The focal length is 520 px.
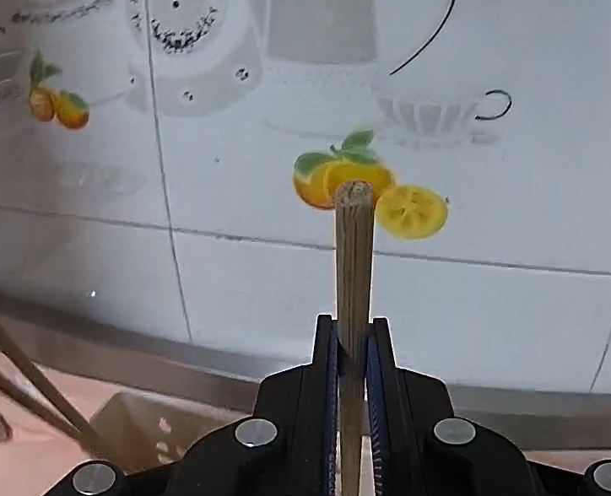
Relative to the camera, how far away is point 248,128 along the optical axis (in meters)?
0.325

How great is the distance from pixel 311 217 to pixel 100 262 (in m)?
0.200

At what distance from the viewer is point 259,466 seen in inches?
2.98

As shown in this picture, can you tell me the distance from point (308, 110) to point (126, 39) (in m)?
0.137

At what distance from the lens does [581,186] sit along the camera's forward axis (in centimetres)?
28.1

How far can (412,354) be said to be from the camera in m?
0.377

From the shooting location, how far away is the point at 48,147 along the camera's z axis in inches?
14.94

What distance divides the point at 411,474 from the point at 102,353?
0.419 m

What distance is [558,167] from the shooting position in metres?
0.280

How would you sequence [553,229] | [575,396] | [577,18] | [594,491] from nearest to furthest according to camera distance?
[594,491] → [577,18] → [553,229] → [575,396]

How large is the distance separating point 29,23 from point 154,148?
14.7cm

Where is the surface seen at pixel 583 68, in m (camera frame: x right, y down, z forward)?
(0.155, -0.098, 0.248)

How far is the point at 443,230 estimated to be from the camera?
1.054 feet

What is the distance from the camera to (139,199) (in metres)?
0.377

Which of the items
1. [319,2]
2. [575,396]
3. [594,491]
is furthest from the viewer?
[575,396]

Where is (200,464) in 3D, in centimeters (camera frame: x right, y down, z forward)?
(-1.7, 3.4, 7.5)

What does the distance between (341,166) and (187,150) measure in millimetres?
107

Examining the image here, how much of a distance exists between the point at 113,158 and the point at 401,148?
0.691 feet

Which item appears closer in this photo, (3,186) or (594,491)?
(594,491)

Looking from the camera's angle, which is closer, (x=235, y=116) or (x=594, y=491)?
(x=594, y=491)

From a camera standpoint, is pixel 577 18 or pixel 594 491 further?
pixel 577 18

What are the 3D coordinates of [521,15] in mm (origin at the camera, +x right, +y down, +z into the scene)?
(117, -125, 245)

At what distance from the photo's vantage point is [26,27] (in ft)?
1.089
